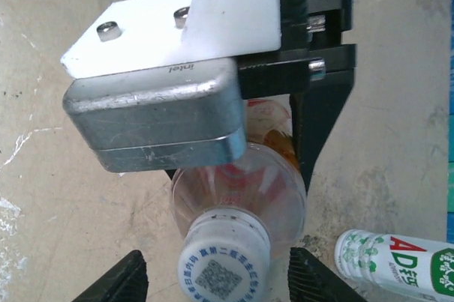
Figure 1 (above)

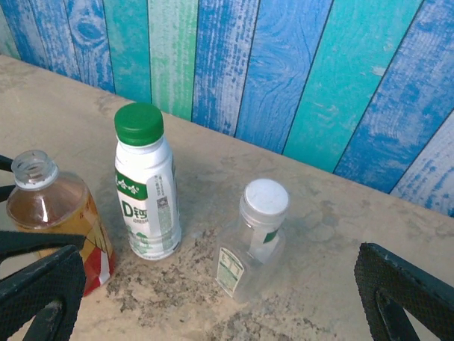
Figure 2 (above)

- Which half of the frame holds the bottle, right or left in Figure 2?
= left
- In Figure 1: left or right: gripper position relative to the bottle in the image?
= left
